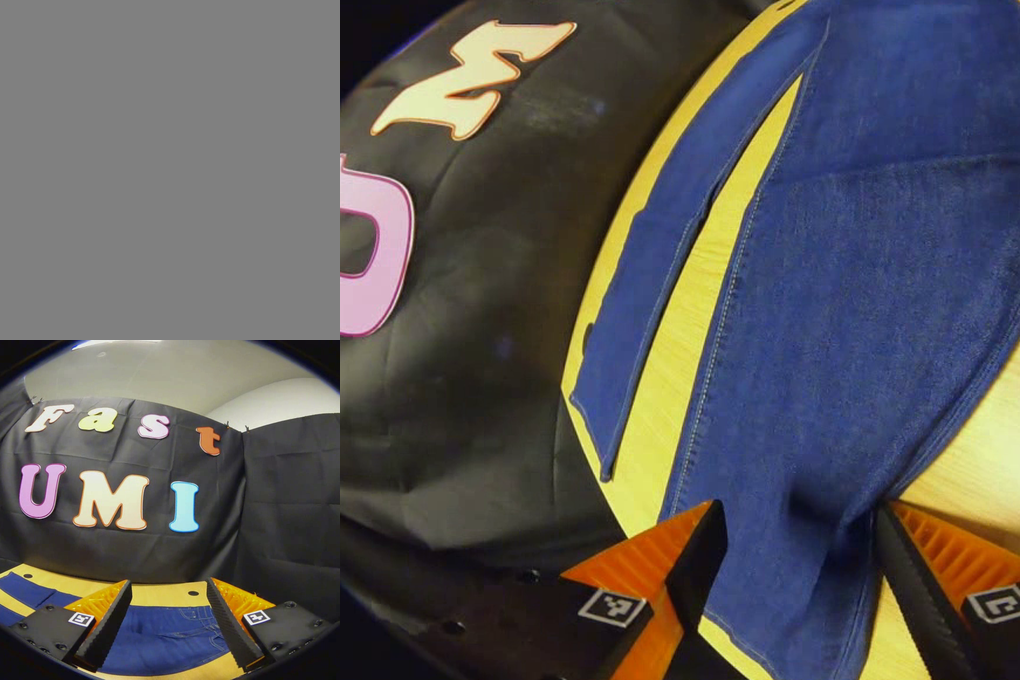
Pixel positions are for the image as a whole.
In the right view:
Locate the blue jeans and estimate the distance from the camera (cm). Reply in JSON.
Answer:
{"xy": [872, 281], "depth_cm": 14.0}

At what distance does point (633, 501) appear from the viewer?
32.6 centimetres

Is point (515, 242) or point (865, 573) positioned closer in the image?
point (865, 573)

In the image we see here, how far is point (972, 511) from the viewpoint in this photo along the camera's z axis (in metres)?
0.08

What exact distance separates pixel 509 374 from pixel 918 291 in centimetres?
71.3

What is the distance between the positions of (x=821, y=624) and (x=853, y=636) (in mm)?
19

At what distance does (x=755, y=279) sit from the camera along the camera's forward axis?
21.5 cm

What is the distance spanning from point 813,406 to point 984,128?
0.17 metres

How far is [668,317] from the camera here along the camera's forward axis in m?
0.32

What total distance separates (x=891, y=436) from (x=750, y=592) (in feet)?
0.44

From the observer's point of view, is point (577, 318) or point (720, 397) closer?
point (720, 397)

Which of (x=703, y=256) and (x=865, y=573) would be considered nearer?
(x=865, y=573)

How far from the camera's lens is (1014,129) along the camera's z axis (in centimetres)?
8.2

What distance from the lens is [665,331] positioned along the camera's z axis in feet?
1.05

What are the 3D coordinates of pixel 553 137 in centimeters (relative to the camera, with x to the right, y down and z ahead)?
(-26.7, -40.8, 57.0)

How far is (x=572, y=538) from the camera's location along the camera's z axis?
2.403ft

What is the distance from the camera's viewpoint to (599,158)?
62.7cm

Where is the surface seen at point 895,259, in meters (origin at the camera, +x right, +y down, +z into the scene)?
(0.086, -0.040, 0.132)
